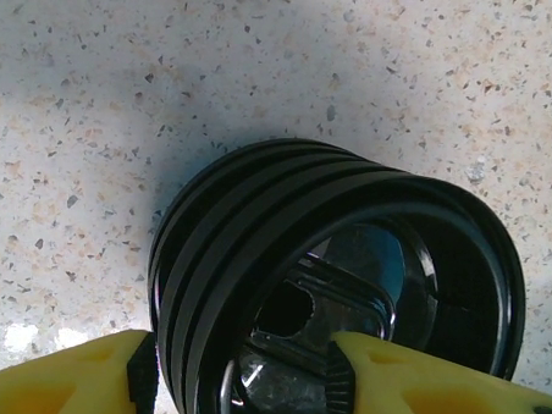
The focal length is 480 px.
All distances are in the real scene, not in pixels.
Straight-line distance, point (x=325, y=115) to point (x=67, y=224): 9.8 centimeters.
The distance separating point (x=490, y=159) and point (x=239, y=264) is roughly 13.1 centimeters.
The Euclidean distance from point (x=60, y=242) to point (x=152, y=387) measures 8.7 centimeters.
